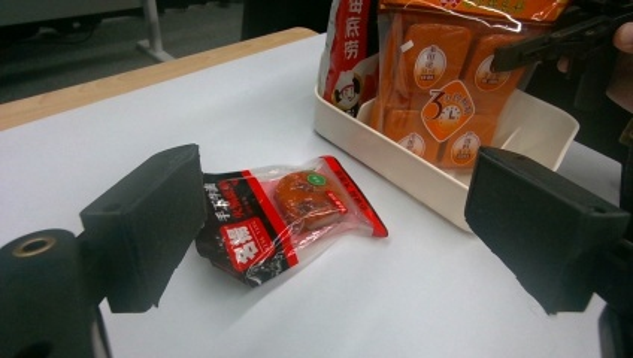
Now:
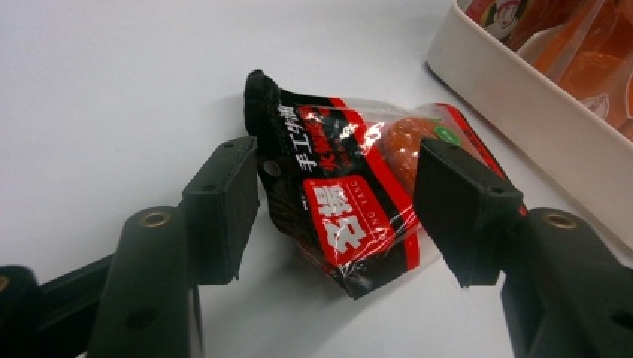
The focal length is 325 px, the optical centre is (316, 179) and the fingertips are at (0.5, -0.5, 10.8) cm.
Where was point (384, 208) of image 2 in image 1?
[269, 233]
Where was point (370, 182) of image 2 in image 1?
[263, 220]
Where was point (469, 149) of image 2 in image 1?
[335, 185]
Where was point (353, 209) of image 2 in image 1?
[252, 237]
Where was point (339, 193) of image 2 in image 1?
[244, 230]
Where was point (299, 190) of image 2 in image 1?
[217, 233]
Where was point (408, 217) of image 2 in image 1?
[284, 235]
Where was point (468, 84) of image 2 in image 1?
[339, 139]
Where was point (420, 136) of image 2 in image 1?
[296, 184]
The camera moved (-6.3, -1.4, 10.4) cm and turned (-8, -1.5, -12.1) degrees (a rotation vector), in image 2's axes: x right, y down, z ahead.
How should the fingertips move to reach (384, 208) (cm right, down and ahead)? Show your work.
Match in image 1: (269, 233)
Lens distortion: small
Corrected for the turn = (269, 233) rotated by (8, 1.5, 12.1) degrees = (273, 177)
Disparity in x = 273 - 384 = -111 px
Pixels from centre = 273 - 316 = -43 px
Depth = (focal length · move right - pixels from centre · move ahead) / disparity = (325 · (-6.3) - (-43) · 10.4) / (-111) = (-2047.5 - (-447.2)) / (-111) = -1600.3 / (-111) = 14.4 cm
Right of the camera = (x - centre x) · depth / focal length = (384 - 316) · 14.4 / 325 = 3.0 cm
Down from the camera = (y - centre y) · depth / focal length = (208 - 179) · 14.4 / 325 = 1.3 cm
Offset = (right, down, depth) - fingertips = (3.0, 1.3, 14.4) - (0.5, -0.5, 10.8) = (2.5, 1.8, 3.6) cm
Would the fingertips close on that exact spot? no
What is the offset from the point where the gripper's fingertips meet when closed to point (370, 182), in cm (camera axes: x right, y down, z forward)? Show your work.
Match in image 1: (263, 220)
Lens distortion: small
Corrected for the turn = (263, 220) rotated by (8, 1.5, 12.1) degrees = (269, 164)
Disparity in x = 269 - 370 = -101 px
Pixels from centre = 269 - 316 = -47 px
Depth = (focal length · move right - pixels from centre · move ahead) / disparity = (325 · (-6.3) - (-47) · 10.4) / (-101) = (-2047.5 - (-488.8)) / (-101) = -1558.7 / (-101) = 15.4 cm
Right of the camera = (x - centre x) · depth / focal length = (370 - 316) · 15.4 / 325 = 2.6 cm
Down from the camera = (y - centre y) · depth / focal length = (182 - 179) · 15.4 / 325 = 0.1 cm
Offset = (right, down, depth) - fingertips = (2.6, 0.1, 15.4) - (0.5, -0.5, 10.8) = (2.1, 0.6, 4.6) cm
Would the fingertips close on that exact spot? no
